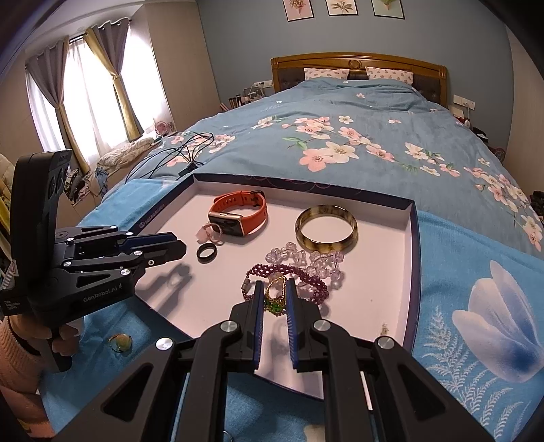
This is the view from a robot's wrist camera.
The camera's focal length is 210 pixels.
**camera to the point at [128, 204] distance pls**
Maybe 34.4 centimeters.

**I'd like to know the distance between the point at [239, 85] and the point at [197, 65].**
It comes to 65.2 centimeters.

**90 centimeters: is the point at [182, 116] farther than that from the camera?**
Yep.

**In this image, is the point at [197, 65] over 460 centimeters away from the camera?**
Nope.

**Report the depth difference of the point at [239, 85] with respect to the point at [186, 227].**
Something like 189.1 centimeters.

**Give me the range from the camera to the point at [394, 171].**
Approximately 39.4 centimeters.

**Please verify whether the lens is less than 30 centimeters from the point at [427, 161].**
Nope.

